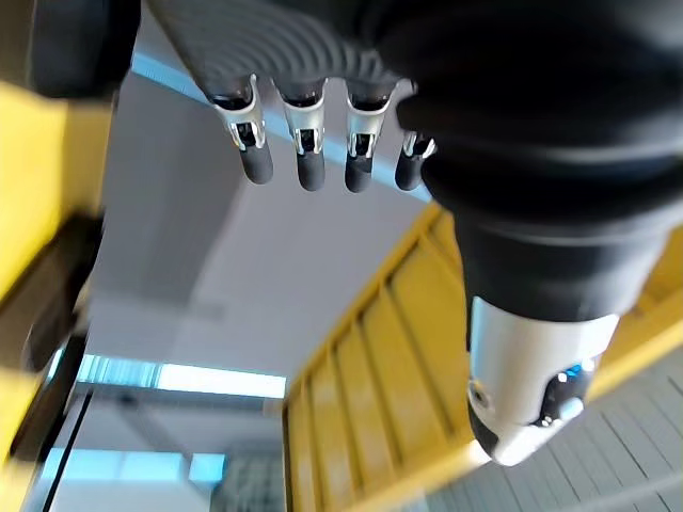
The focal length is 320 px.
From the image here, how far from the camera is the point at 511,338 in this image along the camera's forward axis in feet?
0.252

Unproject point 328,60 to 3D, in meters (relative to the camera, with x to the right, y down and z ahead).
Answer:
(-0.005, -0.043, 0.068)

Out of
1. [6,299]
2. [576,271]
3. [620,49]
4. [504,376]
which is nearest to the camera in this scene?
[620,49]

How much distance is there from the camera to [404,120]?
68 mm

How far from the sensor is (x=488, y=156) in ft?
0.188

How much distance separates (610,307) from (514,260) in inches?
0.84

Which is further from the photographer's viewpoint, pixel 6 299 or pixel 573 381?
pixel 6 299

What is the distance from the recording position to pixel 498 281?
0.070 meters

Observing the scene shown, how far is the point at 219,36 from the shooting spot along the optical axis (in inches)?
2.71

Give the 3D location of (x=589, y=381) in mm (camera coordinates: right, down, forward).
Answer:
(58, 28, 78)

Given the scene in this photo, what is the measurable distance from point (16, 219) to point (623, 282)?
38.8cm

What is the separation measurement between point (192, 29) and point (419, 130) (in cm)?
5.3

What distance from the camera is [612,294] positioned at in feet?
0.208

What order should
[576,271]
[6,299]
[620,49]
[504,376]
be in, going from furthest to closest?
1. [6,299]
2. [504,376]
3. [576,271]
4. [620,49]

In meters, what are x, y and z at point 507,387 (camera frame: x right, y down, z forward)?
(0.041, 0.032, 0.083)

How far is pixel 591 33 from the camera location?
0.135 feet

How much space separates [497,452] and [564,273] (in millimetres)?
80

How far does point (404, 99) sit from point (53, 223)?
1.443 feet

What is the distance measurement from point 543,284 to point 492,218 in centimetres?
1.8

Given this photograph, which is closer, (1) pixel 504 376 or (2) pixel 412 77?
(2) pixel 412 77

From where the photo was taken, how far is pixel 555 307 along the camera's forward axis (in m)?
0.068

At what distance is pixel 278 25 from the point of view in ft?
0.211

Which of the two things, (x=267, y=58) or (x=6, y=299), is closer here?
(x=267, y=58)
